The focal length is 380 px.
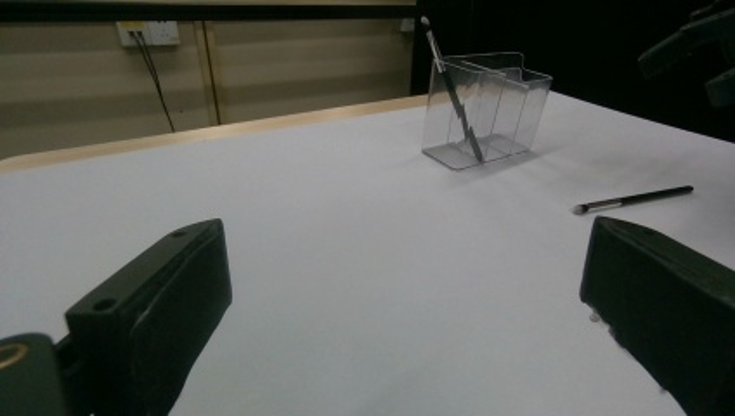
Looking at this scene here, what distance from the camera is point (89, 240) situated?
26.2cm

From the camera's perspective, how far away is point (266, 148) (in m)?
0.41

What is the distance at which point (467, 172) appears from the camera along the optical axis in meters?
0.39

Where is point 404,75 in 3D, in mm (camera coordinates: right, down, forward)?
(180, -657, 1853)

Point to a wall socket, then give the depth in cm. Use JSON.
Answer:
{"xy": [148, 32], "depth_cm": 118.9}

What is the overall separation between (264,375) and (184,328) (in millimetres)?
133

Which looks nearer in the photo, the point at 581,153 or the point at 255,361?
the point at 255,361

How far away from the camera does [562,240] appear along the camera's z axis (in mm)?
296

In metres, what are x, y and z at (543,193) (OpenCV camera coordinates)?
(0.167, -0.015, 0.357)

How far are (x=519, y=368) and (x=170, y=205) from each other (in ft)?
0.91

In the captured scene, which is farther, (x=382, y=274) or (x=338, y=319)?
(x=382, y=274)

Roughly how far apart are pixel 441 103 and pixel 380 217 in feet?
0.47

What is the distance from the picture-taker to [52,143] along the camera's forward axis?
118.6 cm

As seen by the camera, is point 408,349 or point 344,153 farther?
point 344,153

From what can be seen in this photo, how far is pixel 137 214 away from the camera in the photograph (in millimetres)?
292

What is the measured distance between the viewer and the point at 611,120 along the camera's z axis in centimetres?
55.6

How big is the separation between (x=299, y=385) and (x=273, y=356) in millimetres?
22

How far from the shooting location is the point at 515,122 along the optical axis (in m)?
0.40
